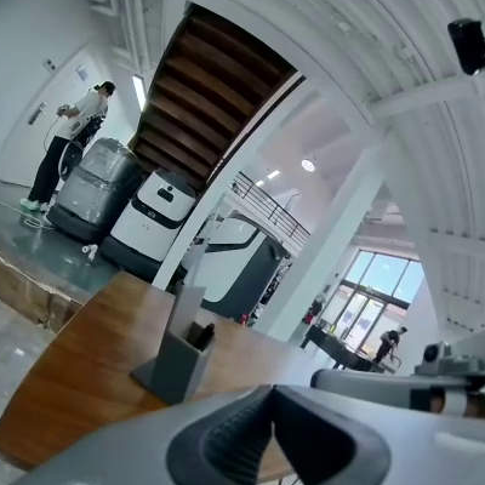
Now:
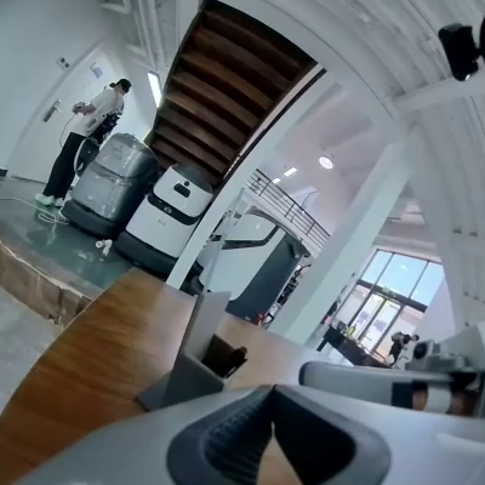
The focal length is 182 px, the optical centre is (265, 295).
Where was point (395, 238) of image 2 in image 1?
[376, 238]
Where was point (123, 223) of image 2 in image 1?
[107, 228]
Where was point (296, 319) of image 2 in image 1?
[278, 317]
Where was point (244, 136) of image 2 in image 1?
[226, 141]
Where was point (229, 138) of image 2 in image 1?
[211, 143]
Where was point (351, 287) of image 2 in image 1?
[334, 287]
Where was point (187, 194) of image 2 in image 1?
[170, 199]
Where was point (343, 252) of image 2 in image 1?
[321, 253]
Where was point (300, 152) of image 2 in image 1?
[282, 155]
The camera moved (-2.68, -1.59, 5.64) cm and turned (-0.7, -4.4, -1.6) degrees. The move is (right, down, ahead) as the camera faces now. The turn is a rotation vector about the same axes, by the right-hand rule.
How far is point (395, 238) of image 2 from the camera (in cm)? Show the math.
Match in image 1: (376, 238)
Lens distortion: too large to triangulate
Estimated depth: about 626.0 cm
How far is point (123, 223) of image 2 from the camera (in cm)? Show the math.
Match in image 1: (107, 228)
Lens distortion: too large to triangulate
Estimated depth: about 158.9 cm
